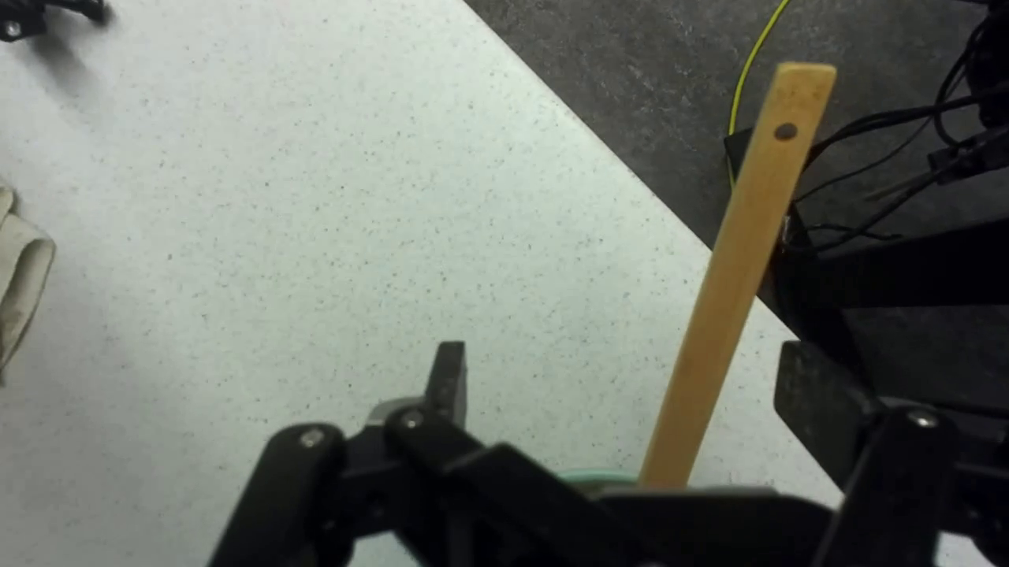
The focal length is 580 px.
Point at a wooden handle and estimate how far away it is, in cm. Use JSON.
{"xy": [804, 79], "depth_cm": 12.3}
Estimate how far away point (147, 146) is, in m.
0.34
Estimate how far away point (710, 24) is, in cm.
107.5
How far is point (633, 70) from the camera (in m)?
1.09
